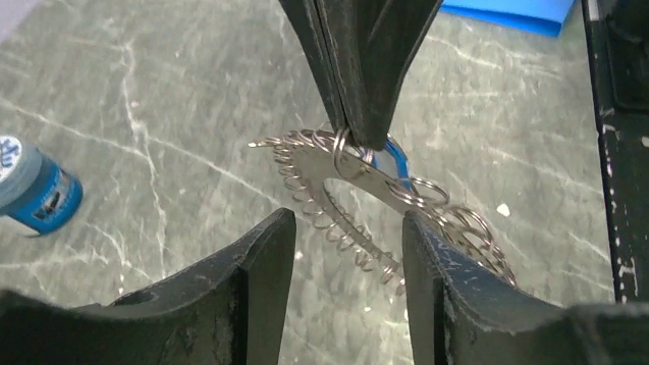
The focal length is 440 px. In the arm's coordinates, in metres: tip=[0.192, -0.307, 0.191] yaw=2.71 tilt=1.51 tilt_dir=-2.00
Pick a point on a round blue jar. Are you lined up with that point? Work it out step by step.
Round blue jar: pixel (8, 181)
Where the gripper would land, going straight down: (402, 344)
Gap right in the picture ≈ -0.295 m
Gap up in the picture ≈ 0.112 m
Picture right, in the arm's axes = (cos(yaw), sin(yaw)) = (cos(2.71), sin(2.71)) = (-0.908, 0.418)
Picture up, in the arm's axes = (-sin(yaw), cos(yaw)) = (-0.418, -0.908)
Move = gap right × picture right + gap up × picture up = -0.295 × (-0.908, 0.418) + 0.112 × (-0.418, -0.908) = (0.221, -0.225) m
Target = tip + move = (0.192, -0.307) + (0.221, -0.225) = (0.413, -0.532) m
Length of the move = √(0.221² + (-0.225)²) = 0.315 m
Lined up (within 0.02 m)? 0.315 ≥ 0.02, so no
